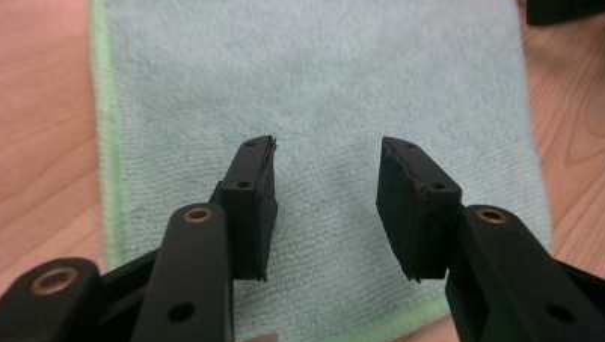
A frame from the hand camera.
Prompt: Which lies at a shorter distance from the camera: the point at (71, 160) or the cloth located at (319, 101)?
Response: point at (71, 160)

